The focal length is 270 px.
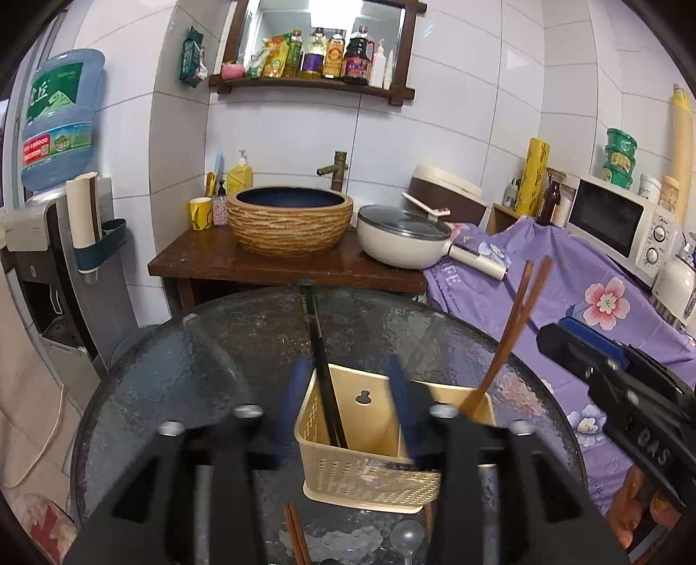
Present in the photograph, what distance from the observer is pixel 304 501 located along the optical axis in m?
0.220

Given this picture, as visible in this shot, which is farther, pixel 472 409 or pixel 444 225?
pixel 444 225

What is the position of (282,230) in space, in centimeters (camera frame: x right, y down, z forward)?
(-16.2, -15.4, 64.0)

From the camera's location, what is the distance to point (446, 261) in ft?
2.441

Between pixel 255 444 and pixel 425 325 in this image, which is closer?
pixel 255 444

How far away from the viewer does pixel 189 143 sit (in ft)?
2.308

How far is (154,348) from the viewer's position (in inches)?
14.32

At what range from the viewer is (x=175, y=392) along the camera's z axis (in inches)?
12.07

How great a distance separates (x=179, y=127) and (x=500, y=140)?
129.6 cm

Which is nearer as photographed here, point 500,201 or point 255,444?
point 255,444

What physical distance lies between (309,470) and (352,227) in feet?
3.026

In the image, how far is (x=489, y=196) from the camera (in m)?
1.076

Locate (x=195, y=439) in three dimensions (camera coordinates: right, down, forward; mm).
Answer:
(-50, 49, 68)

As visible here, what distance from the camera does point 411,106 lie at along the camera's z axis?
0.853m

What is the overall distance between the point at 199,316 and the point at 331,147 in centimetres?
79.5

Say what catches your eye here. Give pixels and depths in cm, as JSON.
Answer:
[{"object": "holder", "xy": [370, 470], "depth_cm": 15.1}, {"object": "worktop", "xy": [174, 391], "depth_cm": 30.6}]

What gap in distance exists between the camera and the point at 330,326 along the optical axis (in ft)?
1.631

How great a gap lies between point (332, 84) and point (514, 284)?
883 millimetres
